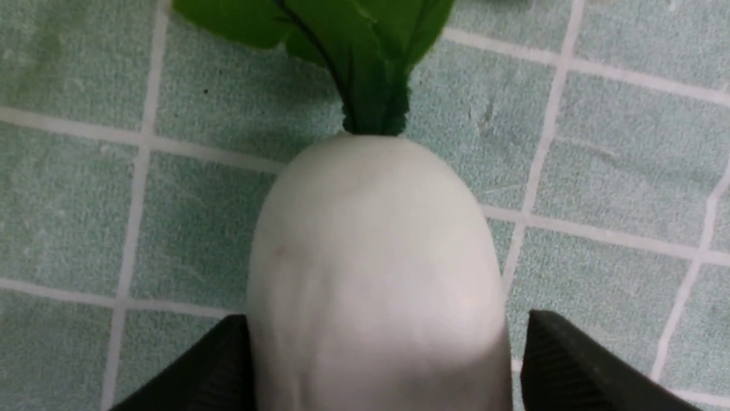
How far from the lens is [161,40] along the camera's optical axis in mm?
129

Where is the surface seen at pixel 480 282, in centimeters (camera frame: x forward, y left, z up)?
(9.8, -2.1, -1.4)

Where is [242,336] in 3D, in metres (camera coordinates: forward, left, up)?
(0.107, 0.024, -0.026)

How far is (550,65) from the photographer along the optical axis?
13.4cm

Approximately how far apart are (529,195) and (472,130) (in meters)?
0.02

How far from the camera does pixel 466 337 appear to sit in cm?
9.4

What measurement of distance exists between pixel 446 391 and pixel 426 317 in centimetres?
1.4

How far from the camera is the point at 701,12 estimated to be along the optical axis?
13.4cm

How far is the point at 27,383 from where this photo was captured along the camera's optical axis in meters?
0.14

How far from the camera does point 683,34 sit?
0.13 meters

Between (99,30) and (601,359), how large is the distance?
0.417 feet

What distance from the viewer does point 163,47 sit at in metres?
0.13

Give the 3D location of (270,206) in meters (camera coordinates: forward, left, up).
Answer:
(0.106, 0.019, 0.000)

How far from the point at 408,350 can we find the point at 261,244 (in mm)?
34

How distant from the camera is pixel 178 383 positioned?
88mm

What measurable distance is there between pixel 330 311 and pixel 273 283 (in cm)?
1.3

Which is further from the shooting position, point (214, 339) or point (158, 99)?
point (158, 99)

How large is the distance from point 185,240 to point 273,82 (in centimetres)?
4.5

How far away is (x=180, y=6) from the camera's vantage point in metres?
0.13

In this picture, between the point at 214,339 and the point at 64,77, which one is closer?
the point at 214,339

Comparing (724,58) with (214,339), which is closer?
(214,339)
